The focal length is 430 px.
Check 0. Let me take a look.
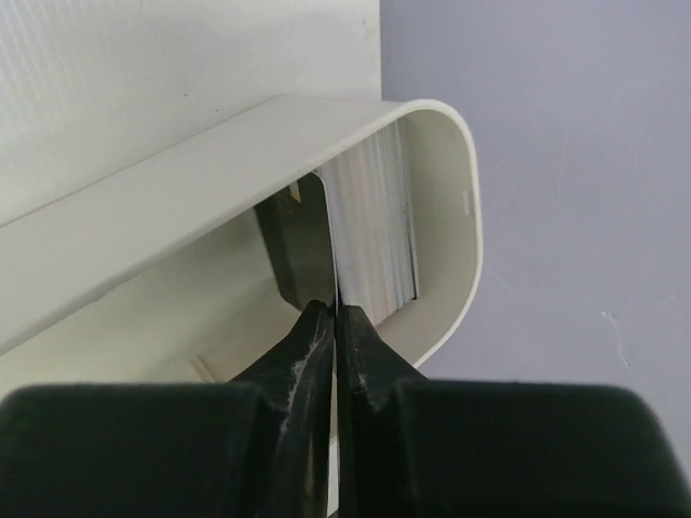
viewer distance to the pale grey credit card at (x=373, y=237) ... 16 centimetres.
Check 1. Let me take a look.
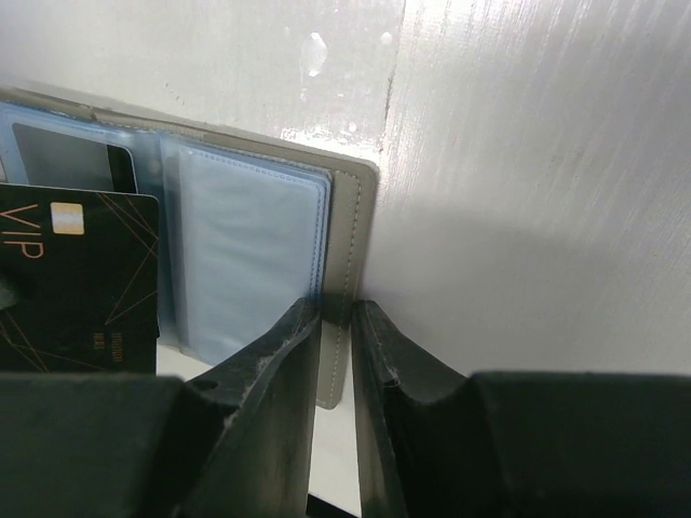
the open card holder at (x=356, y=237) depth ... 13 centimetres.
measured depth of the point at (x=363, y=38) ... 11 centimetres.
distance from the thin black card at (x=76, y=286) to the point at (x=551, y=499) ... 16 centimetres.
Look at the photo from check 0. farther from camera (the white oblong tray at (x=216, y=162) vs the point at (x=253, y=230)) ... The point at (x=253, y=230).
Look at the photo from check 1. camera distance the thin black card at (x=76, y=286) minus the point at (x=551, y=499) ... 12 centimetres.
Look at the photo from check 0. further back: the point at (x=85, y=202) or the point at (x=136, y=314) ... The point at (x=136, y=314).
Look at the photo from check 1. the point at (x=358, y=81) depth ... 12 centimetres.
